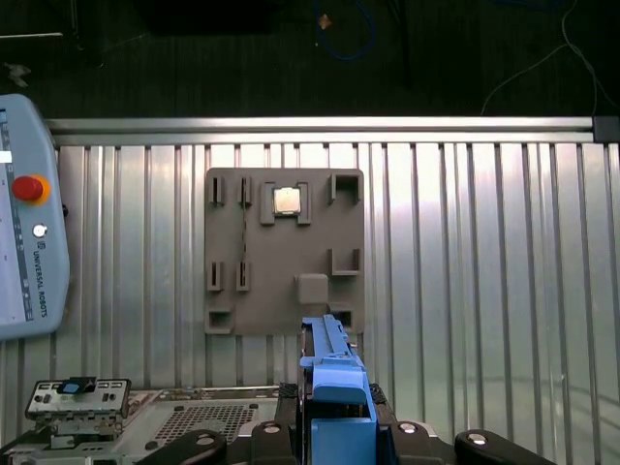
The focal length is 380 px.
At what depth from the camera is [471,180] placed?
52.7cm

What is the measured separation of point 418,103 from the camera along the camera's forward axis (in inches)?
54.46

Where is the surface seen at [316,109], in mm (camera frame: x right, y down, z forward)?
(22, -452, 1362)

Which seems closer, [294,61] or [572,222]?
[572,222]

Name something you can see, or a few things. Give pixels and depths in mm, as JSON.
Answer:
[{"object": "grey fixture block", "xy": [282, 252], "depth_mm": 498}, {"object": "small square chip", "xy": [286, 201], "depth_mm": 490}, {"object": "disk", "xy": [336, 388], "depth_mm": 117}]

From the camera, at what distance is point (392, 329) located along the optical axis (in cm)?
50.9

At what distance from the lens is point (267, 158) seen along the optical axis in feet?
1.690

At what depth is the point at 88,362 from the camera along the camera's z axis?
0.488 meters

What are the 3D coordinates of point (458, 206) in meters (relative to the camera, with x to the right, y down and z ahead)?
(0.204, -0.041, 0.524)

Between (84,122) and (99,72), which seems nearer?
(84,122)

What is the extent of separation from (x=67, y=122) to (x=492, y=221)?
1.931ft

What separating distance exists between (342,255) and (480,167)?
0.754ft

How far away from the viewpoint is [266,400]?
1.449 feet

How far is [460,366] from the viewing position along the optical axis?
1.676 ft

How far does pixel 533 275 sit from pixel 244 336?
0.400m

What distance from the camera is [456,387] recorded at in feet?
1.670

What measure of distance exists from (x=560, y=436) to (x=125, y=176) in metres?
0.680

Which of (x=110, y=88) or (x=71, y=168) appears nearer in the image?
(x=71, y=168)
